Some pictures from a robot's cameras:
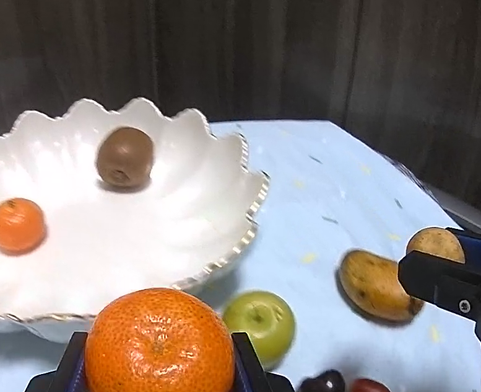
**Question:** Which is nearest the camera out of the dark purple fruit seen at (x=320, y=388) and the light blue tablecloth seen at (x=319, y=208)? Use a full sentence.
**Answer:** Of the two, the dark purple fruit seen at (x=320, y=388) and the light blue tablecloth seen at (x=319, y=208), the one nearest the camera is the dark purple fruit.

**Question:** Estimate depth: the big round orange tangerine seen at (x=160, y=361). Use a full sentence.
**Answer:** The range from the camera to the big round orange tangerine seen at (x=160, y=361) is 8.6 cm.

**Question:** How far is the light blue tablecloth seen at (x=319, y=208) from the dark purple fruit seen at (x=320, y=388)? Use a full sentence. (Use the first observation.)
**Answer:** A string stretched from the light blue tablecloth seen at (x=319, y=208) to the dark purple fruit seen at (x=320, y=388) would measure 20.5 cm.

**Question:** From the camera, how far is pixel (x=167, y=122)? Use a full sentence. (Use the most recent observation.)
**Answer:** Looking through the camera, pixel (x=167, y=122) is about 37.2 cm away.

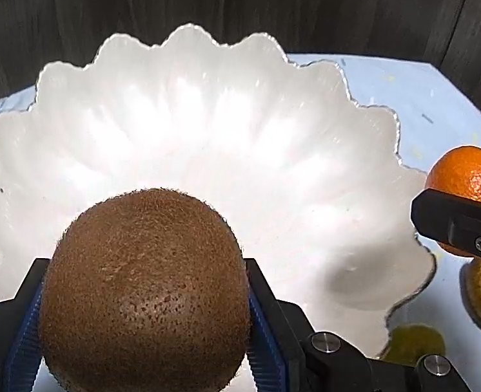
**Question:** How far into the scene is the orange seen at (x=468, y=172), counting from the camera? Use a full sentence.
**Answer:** The orange seen at (x=468, y=172) appears at a camera distance of 14.5 cm.

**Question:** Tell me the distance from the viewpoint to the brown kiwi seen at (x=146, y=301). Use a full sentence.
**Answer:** Along the camera's viewing axis, the brown kiwi seen at (x=146, y=301) is 8.0 cm out.

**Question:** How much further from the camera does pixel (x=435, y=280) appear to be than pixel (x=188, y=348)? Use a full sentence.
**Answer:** Relative to pixel (x=188, y=348), pixel (x=435, y=280) is further back by 19.4 cm.

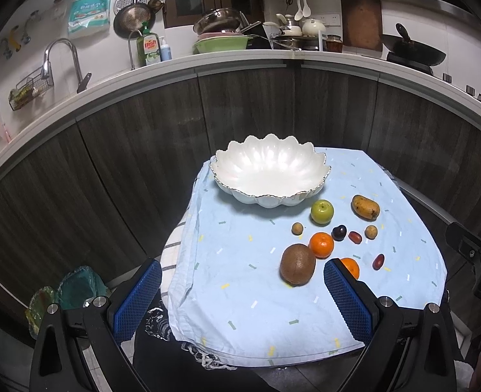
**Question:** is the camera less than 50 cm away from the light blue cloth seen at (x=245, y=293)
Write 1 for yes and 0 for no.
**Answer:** 1

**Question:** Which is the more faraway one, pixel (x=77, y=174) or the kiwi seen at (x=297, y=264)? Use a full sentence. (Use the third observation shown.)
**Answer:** Of the two, pixel (x=77, y=174) and the kiwi seen at (x=297, y=264), the farther is pixel (x=77, y=174).

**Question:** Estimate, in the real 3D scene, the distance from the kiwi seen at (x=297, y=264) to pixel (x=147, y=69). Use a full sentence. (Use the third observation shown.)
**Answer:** The distance separating the kiwi seen at (x=297, y=264) and pixel (x=147, y=69) is roughly 58.3 cm.

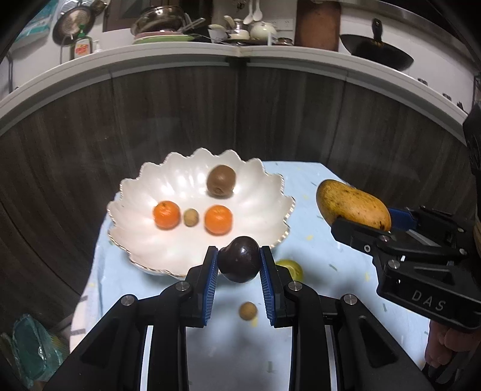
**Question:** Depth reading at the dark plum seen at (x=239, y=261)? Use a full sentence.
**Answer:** The range from the camera to the dark plum seen at (x=239, y=261) is 10.5 cm.

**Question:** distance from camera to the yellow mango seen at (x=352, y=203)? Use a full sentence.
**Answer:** Measured from the camera, the yellow mango seen at (x=352, y=203) is 12.4 cm away.

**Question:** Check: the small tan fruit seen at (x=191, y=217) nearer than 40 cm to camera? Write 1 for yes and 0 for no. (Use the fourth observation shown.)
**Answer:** 1

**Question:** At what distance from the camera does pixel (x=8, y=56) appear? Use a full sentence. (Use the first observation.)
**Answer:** Pixel (x=8, y=56) lies at roughly 44.3 cm from the camera.

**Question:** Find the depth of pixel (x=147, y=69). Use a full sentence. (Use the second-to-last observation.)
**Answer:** The picture puts pixel (x=147, y=69) at a depth of 42.4 cm.

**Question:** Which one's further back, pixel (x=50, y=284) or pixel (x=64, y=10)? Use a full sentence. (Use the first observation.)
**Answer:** Of pixel (x=50, y=284) and pixel (x=64, y=10), the more remote from the camera is pixel (x=64, y=10).

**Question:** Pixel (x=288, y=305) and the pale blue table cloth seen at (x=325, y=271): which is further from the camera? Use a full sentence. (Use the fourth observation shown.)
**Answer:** Seen from the camera, of pixel (x=288, y=305) and the pale blue table cloth seen at (x=325, y=271) the further one is the pale blue table cloth seen at (x=325, y=271).

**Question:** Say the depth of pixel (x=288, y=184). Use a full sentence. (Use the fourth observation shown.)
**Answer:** As far as I can tell, pixel (x=288, y=184) is 40.9 cm from the camera.

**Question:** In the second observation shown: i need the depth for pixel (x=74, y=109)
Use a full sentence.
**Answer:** Pixel (x=74, y=109) has a depth from the camera of 26.8 cm.

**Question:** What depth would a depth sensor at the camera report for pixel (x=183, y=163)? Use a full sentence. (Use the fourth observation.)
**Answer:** The picture puts pixel (x=183, y=163) at a depth of 36.3 cm.

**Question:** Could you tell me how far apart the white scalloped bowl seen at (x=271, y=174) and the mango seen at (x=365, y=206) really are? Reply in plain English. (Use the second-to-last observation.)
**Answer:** Straight-line distance, the white scalloped bowl seen at (x=271, y=174) to the mango seen at (x=365, y=206): 25.7 cm.

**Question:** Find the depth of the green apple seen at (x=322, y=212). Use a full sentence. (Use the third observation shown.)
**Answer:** The z-distance from the camera to the green apple seen at (x=322, y=212) is 35.8 cm.

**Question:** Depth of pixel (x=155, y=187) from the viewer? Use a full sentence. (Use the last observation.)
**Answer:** The distance between the lens and pixel (x=155, y=187) is 33.0 cm.

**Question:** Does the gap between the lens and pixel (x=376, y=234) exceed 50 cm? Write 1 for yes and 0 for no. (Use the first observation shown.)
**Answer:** 0

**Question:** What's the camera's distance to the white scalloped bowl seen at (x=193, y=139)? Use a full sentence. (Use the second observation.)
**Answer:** From the lens, the white scalloped bowl seen at (x=193, y=139) is about 31.5 cm away.

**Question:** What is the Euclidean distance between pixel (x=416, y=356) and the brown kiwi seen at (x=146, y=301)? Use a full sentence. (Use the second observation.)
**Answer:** Pixel (x=416, y=356) and the brown kiwi seen at (x=146, y=301) are 18.3 cm apart.

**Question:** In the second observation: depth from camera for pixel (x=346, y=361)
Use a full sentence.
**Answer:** As far as I can tell, pixel (x=346, y=361) is 7.8 cm from the camera.

